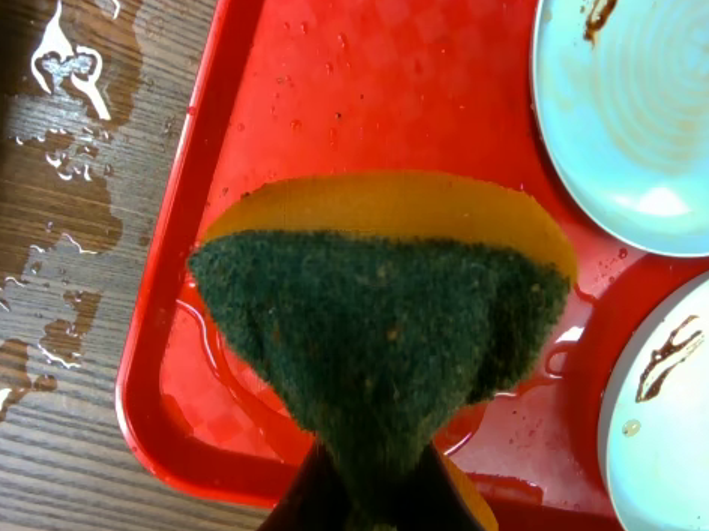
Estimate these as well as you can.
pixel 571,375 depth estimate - 24.5 centimetres.
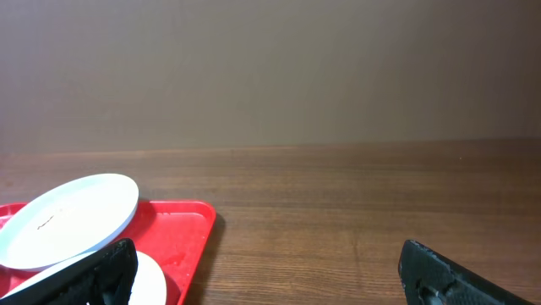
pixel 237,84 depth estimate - 58.9 centimetres.
